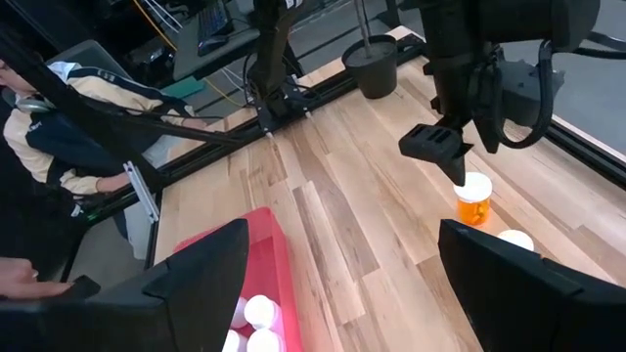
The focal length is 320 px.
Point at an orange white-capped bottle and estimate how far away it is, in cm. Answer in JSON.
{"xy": [472, 194], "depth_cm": 39.9}
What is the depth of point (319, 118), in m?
0.752
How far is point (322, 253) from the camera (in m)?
0.504
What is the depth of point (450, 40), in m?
0.289
